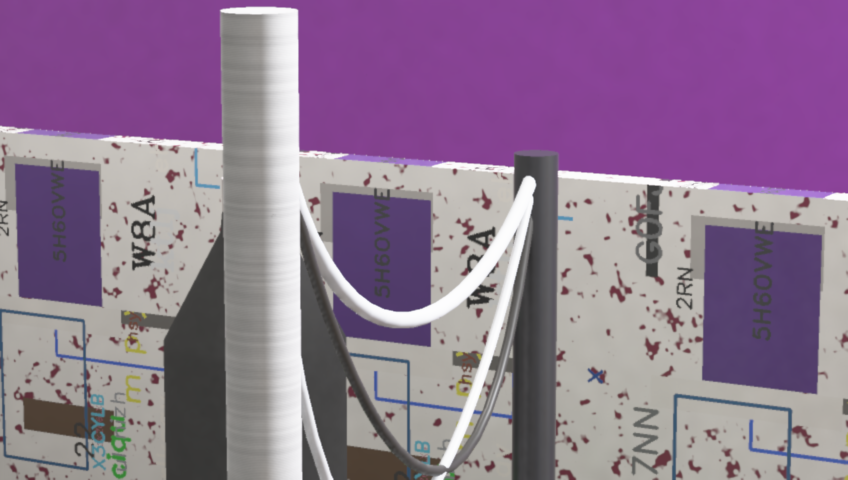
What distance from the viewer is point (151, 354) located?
1.46 m

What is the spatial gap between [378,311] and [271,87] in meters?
0.14

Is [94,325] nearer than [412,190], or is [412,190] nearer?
[412,190]

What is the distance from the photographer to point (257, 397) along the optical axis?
814 mm

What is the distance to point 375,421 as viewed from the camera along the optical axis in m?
0.92

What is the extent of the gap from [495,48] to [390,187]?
3.46 meters

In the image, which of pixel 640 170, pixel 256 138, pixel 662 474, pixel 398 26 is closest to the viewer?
pixel 256 138

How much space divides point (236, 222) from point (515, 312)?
28.1 cm

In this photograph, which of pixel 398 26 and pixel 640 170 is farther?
pixel 398 26

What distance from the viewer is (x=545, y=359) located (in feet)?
3.57

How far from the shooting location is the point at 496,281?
133.1cm

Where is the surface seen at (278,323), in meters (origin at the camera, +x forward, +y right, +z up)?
(0.811, -0.050, -0.029)

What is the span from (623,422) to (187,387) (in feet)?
0.96

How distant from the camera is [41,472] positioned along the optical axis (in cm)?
151.3

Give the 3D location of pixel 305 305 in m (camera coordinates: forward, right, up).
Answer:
(1.119, -0.056, -0.031)

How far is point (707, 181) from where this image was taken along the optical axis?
14.801ft

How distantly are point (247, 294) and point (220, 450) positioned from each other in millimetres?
314

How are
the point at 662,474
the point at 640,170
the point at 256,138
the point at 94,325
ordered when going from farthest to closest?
1. the point at 640,170
2. the point at 94,325
3. the point at 662,474
4. the point at 256,138

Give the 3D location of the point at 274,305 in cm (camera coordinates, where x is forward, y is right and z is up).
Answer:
(80.9, -5.1, -2.2)

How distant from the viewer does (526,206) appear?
106.2 centimetres

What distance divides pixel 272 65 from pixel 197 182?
631 millimetres

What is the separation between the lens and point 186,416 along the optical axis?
111.7 centimetres
